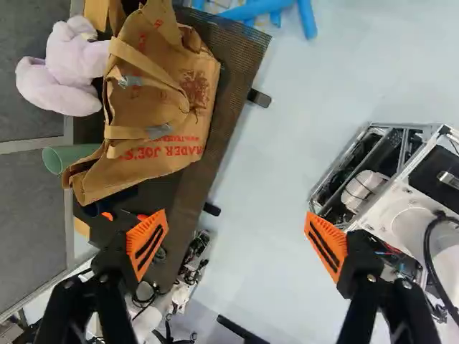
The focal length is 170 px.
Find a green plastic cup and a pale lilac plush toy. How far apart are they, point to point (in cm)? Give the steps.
Green plastic cup: at (59, 157), depth ~ 50.9 cm
Pale lilac plush toy: at (54, 82), depth ~ 45.3 cm
Gap across the image ~ 20.3 cm
Depth gap = 50.9 - 45.3 = 5.6 cm
Total distance = sqrt(gap across the image**2 + depth gap**2) = sqrt(20.3**2 + 5.6**2) = 21.1 cm
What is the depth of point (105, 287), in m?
0.098
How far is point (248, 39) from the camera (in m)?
0.425
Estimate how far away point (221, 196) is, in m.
1.340
